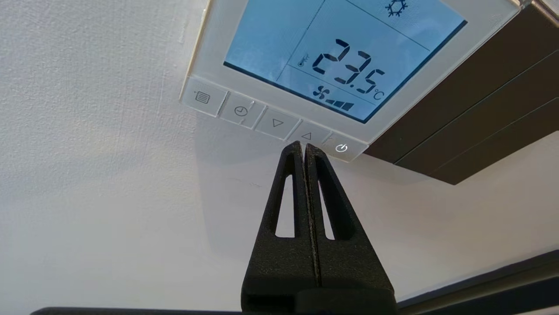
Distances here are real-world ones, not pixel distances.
Measured point to point, the point at 557,124 and the point at 52,254 are 36.9 centimetres apart.
The distance from the camera to the point at 160,124 comes out to 14.4 centimetres.
Comparing how far the point at 52,254 and the point at 367,40 are from the camera, the farther is the point at 52,254.
The distance of the point at 364,41 from the point at 127,19 is about 8.5 centimetres.
The distance from the camera to the point at 127,19 is 10.3 centimetres.
From the viewpoint, the point at 557,124 is farther than the point at 364,41 by approximately 4.0 centimetres.
Measured from the camera, the point at 397,200 is 20.4 centimetres away.
